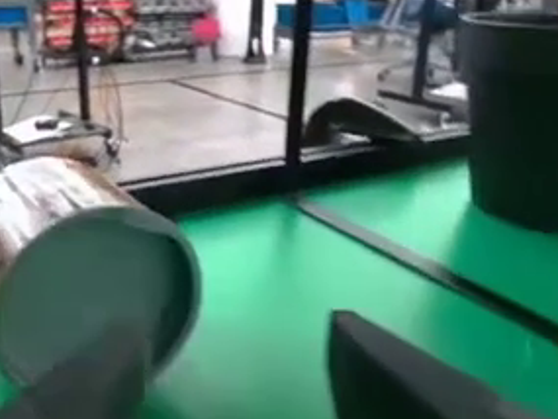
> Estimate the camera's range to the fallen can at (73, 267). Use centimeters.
approx. 17.4 cm
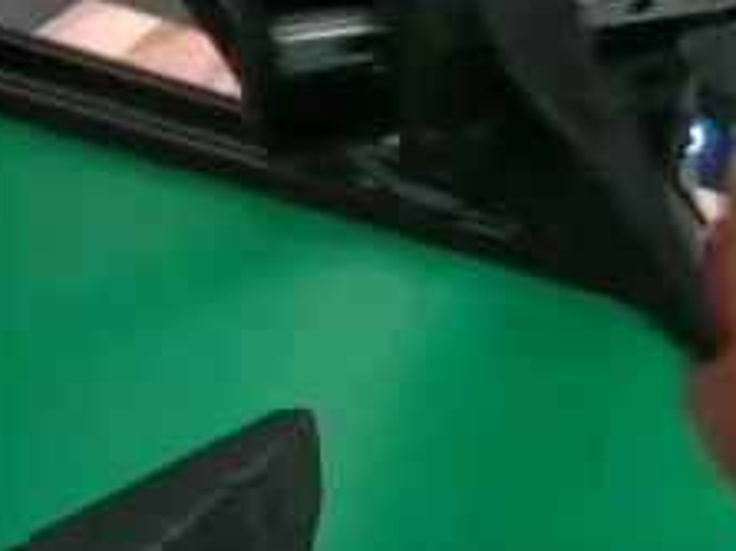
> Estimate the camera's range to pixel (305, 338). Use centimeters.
approx. 53.2 cm
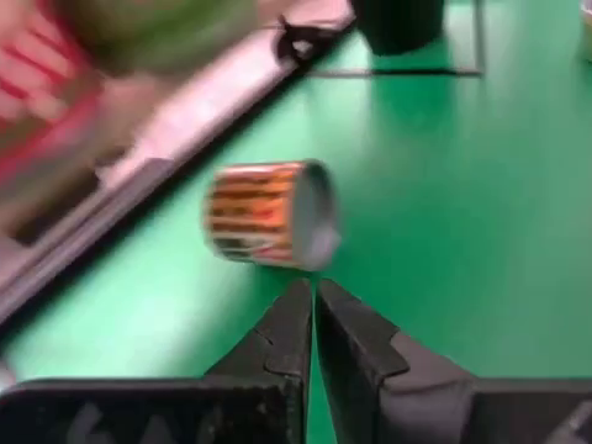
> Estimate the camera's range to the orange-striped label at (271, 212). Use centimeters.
approx. 20.3 cm
